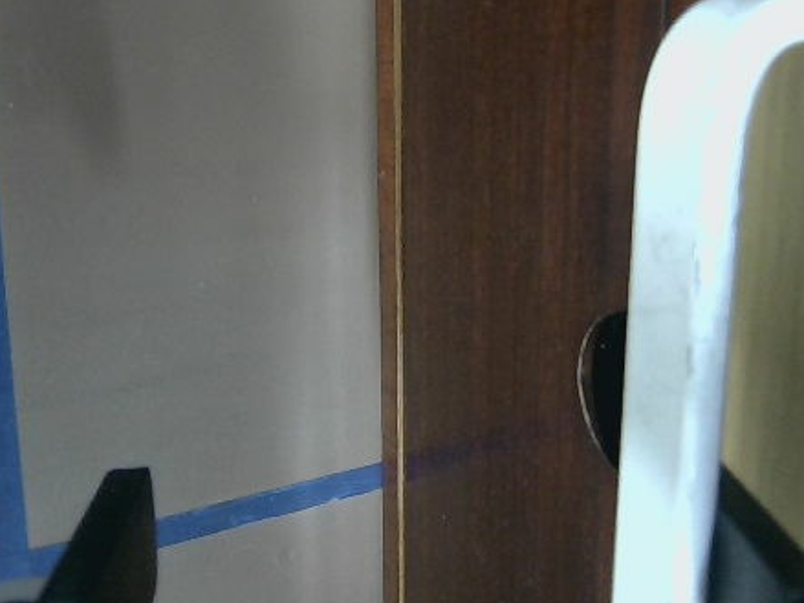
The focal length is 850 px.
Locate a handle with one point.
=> (674, 285)
